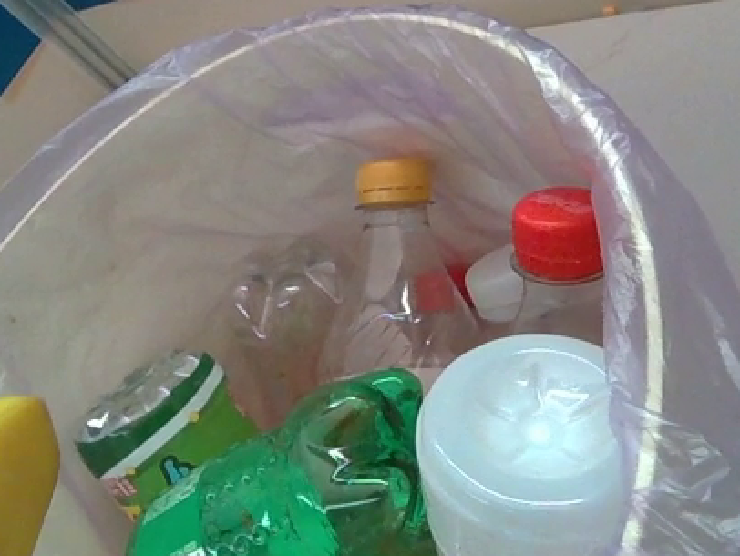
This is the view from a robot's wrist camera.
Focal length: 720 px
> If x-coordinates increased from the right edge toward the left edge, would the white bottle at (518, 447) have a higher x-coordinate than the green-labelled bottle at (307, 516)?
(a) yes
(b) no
b
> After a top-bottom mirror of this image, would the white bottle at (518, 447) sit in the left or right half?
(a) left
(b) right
b
